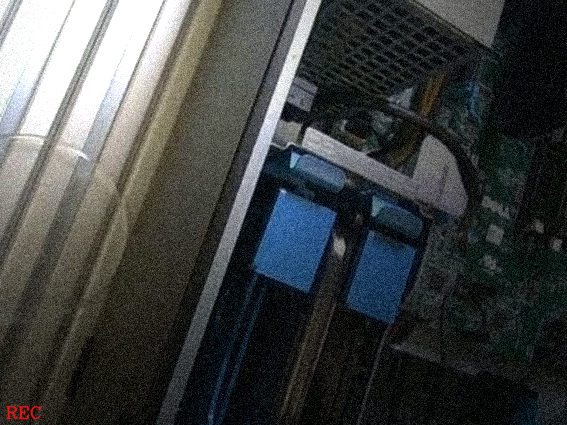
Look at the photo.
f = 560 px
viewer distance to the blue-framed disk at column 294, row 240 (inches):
6.6
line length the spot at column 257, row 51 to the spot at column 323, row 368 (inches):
3.9
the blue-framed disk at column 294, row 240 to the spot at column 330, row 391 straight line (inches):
2.0
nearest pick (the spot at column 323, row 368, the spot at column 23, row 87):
spot at column 323, row 368
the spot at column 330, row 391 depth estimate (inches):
6.9
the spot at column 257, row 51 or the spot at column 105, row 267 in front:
spot at column 257, row 51
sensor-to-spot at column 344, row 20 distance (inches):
7.9
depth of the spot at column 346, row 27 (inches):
8.2
